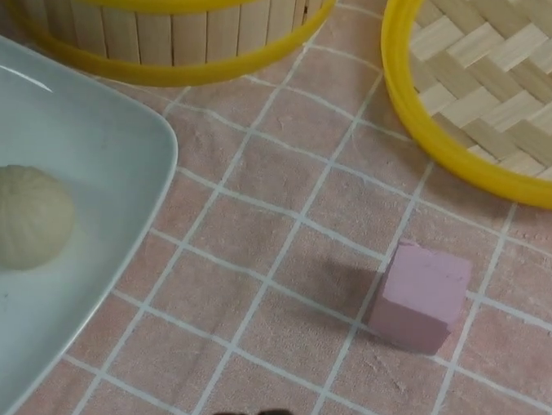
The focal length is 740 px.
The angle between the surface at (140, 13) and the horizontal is 88 deg.
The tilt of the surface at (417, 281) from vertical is 90 deg.
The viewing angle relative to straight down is 34 deg.
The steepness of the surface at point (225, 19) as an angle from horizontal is 88 deg.
